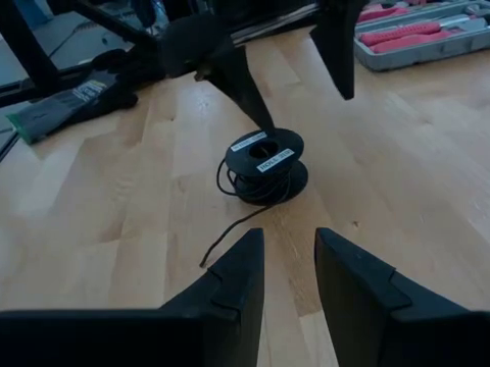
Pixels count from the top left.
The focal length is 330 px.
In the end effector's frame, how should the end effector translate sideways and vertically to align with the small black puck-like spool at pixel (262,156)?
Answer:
0.007m to the left / 0.021m down.
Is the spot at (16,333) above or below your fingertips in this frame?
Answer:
Below.
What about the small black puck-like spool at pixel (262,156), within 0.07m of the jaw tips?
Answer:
No.
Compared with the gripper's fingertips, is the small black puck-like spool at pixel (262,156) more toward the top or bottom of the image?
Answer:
Top.
